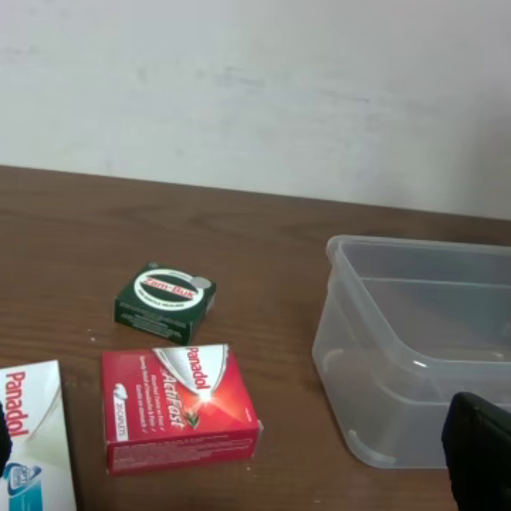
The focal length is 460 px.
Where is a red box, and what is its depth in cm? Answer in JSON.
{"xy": [180, 420], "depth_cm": 26.1}
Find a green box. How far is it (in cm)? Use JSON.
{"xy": [165, 300], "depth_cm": 36.0}
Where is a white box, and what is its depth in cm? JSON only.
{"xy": [23, 385], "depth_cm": 26.7}
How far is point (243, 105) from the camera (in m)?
0.57
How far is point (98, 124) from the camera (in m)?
0.57
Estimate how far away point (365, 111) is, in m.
0.58
